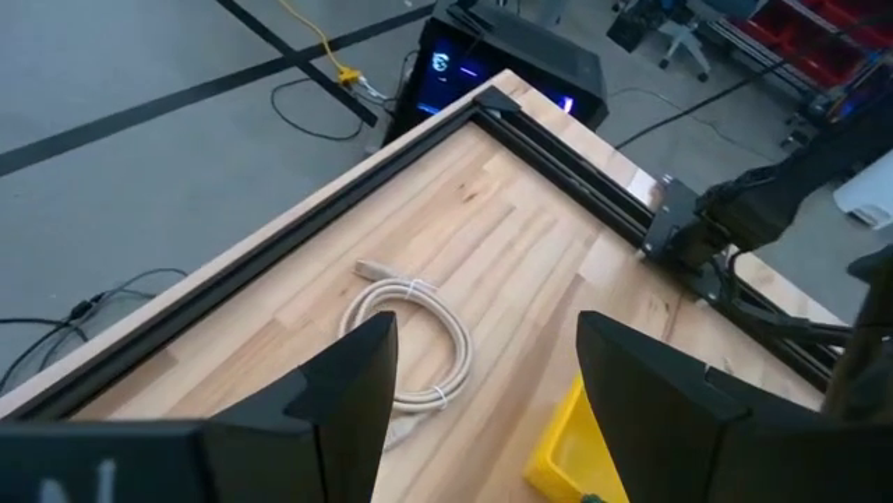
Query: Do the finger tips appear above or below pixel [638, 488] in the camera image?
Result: Above.
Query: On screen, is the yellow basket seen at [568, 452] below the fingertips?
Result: Yes.
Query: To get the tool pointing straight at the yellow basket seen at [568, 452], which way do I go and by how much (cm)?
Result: Right by 10.0 cm, down by 26.2 cm.
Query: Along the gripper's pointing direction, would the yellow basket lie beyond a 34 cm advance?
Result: No.
